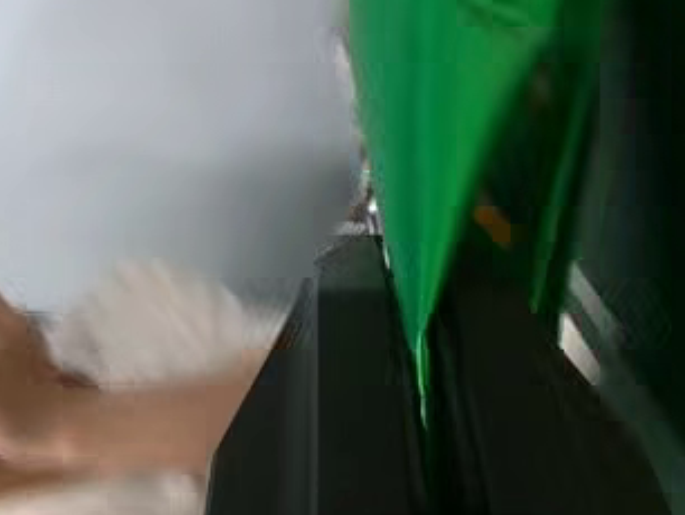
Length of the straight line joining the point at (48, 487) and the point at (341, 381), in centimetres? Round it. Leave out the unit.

66

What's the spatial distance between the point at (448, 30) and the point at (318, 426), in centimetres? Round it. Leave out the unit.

4

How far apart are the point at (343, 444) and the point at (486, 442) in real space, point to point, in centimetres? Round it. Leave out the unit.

1

